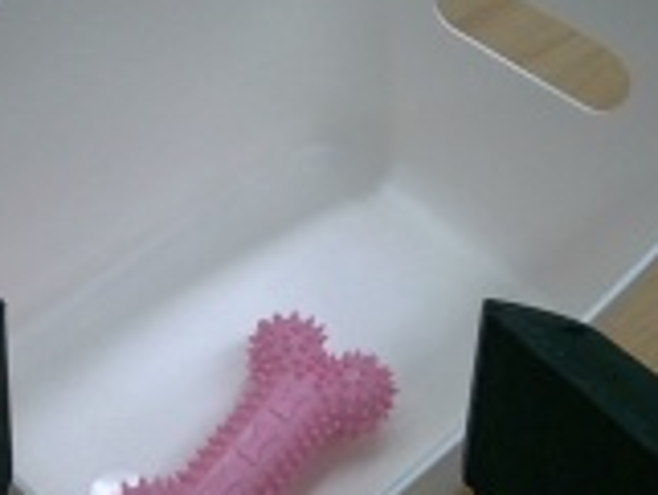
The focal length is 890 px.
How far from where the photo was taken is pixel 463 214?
0.407 meters

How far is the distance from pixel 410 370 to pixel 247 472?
96mm

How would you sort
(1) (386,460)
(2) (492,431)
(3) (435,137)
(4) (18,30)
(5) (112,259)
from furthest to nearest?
(3) (435,137) > (5) (112,259) > (1) (386,460) > (4) (18,30) > (2) (492,431)

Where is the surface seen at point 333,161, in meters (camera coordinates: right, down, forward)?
(0.000, -0.039, 0.422)

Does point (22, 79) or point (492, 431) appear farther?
point (22, 79)

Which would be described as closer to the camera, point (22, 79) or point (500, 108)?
point (22, 79)

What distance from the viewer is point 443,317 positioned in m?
0.384

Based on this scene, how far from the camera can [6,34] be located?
0.861 ft

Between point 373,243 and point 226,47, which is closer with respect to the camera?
point 226,47

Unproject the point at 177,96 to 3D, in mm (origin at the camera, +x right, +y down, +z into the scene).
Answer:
(-60, -59, 347)

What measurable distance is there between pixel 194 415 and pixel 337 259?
0.327ft

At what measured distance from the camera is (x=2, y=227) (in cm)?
30.6

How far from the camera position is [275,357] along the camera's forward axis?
0.324 meters

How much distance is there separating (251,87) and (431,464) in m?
0.236

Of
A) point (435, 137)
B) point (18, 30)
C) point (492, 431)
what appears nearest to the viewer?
point (492, 431)

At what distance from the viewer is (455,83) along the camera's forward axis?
1.247 feet

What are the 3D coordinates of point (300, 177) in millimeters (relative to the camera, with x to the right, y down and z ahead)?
(-15, -31, 415)

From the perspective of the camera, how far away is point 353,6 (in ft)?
1.249

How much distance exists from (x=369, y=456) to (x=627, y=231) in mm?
124

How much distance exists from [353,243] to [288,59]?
0.276 ft

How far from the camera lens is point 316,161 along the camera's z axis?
42.1cm

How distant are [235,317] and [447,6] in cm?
25.7

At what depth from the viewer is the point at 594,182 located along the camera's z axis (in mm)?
360
